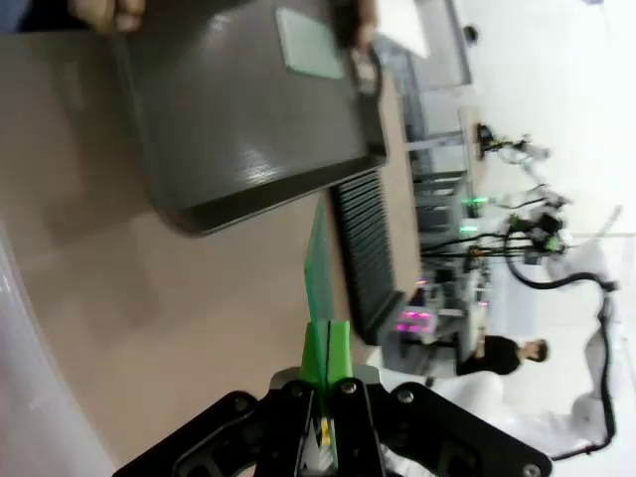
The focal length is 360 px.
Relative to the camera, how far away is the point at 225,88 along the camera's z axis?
325 mm

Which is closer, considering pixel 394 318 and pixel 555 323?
pixel 394 318

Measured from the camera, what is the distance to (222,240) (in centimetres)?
39.0

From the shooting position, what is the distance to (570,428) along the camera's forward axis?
650 mm

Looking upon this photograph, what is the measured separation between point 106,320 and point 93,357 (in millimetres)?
35

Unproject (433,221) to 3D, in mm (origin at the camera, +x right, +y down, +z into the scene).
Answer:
(848, -168, 2544)

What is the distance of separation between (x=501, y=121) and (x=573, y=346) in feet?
9.78

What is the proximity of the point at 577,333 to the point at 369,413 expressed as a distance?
524.8cm

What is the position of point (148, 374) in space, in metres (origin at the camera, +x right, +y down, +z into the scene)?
(-0.161, 0.124, 0.302)

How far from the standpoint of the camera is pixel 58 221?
23.3cm

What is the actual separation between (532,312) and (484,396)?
186.4 cm

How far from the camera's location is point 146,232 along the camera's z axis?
0.31m

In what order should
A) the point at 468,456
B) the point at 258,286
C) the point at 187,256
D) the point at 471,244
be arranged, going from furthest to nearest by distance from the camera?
the point at 471,244 > the point at 258,286 > the point at 187,256 > the point at 468,456

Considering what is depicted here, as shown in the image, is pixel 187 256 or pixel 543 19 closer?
pixel 187 256

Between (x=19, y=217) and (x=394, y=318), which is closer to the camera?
(x=19, y=217)

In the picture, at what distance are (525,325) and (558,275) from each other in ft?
6.15

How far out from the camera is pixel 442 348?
130.67 inches

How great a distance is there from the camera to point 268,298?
456mm

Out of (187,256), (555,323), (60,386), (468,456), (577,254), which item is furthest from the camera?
(555,323)

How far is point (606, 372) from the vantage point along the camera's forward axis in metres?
0.60

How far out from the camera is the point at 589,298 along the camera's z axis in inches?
147.76

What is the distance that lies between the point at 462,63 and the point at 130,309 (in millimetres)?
3657

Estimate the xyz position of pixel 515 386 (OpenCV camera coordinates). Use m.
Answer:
(2.275, 1.637, 3.502)
